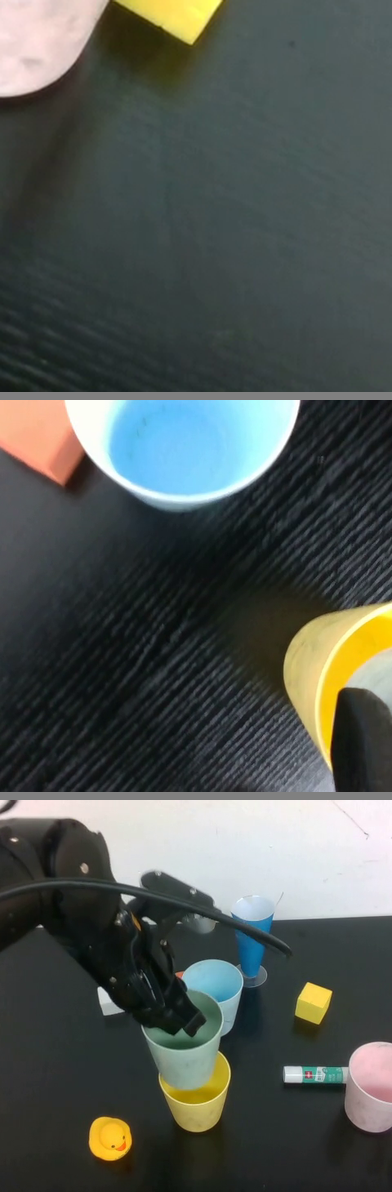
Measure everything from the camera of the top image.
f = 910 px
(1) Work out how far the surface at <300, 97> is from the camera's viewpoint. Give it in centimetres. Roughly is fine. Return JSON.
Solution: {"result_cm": 32}
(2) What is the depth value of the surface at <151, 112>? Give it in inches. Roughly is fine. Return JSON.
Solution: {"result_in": 12}
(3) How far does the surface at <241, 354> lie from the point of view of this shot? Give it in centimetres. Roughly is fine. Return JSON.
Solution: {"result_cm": 28}
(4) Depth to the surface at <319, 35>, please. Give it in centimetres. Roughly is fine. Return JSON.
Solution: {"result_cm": 34}
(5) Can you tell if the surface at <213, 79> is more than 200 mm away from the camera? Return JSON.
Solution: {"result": true}
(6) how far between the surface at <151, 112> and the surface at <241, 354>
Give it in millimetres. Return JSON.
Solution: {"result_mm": 85}
